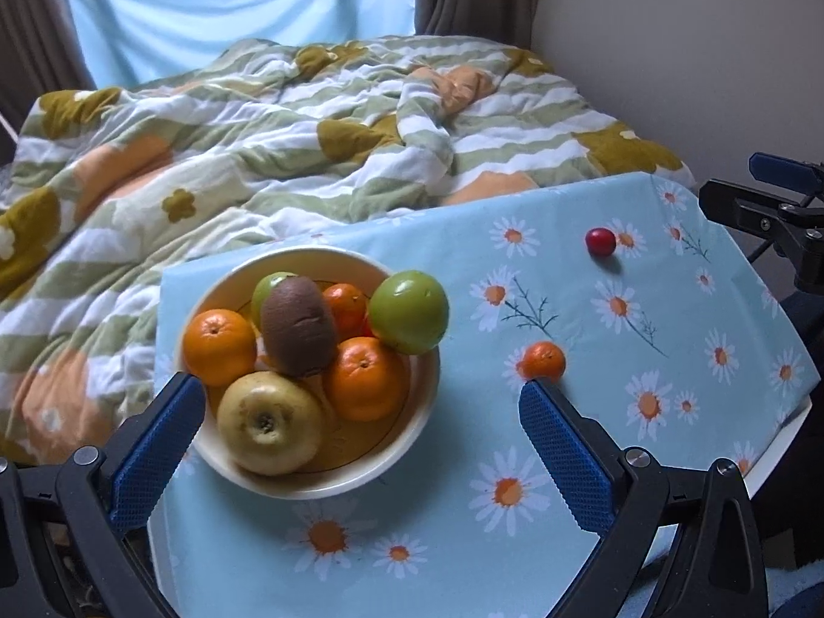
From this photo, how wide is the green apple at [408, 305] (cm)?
About 5.1 centimeters across.

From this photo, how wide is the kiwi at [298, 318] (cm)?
About 4.6 centimeters across.

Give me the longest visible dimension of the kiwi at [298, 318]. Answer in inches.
Roughly 2.5 inches.

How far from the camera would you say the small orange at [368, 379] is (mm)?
The depth is 229 millimeters.

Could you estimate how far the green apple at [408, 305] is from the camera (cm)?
That's 22.3 centimeters.

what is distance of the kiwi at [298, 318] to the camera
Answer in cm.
I'd estimate 22.6 centimeters.

